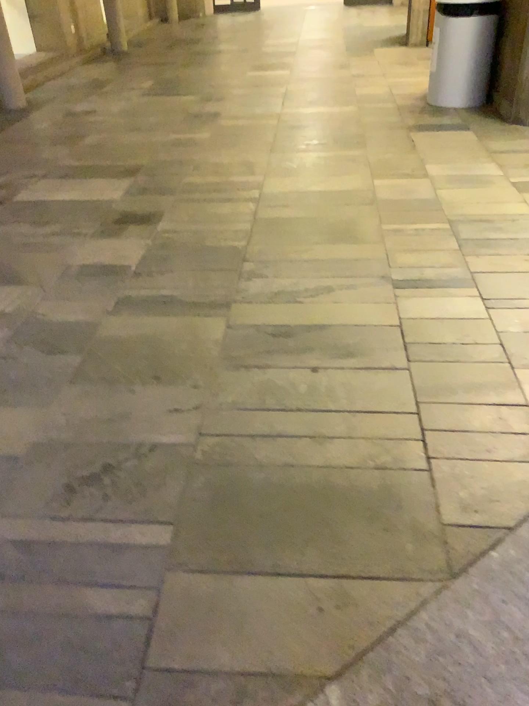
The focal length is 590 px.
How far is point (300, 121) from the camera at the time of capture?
174 inches

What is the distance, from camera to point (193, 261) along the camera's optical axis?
248 centimetres

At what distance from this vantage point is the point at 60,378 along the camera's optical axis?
185cm

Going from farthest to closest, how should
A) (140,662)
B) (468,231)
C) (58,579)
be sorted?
(468,231) → (58,579) → (140,662)

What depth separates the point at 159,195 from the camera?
10.4ft

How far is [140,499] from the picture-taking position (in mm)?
1422

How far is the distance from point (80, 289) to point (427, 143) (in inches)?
99.5

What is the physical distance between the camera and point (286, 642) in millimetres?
1118

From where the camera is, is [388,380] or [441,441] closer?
[441,441]

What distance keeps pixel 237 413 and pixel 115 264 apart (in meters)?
1.12

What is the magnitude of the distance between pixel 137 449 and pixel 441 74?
13.0ft

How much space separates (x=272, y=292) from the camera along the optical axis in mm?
2234

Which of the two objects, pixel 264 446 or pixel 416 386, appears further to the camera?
pixel 416 386

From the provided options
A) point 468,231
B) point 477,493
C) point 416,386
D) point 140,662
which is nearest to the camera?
point 140,662

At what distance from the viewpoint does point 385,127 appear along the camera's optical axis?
13.7ft

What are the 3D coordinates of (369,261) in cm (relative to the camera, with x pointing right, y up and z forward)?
(43, 34, 241)

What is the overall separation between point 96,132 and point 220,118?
96cm

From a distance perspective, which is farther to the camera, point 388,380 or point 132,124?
point 132,124

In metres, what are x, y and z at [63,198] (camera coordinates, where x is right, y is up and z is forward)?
(-1.09, 0.80, 3.22)

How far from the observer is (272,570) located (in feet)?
4.08

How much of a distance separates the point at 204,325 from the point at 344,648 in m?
1.20

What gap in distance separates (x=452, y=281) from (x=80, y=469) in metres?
1.51

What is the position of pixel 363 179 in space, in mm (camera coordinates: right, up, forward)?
(553, 915, 3250)
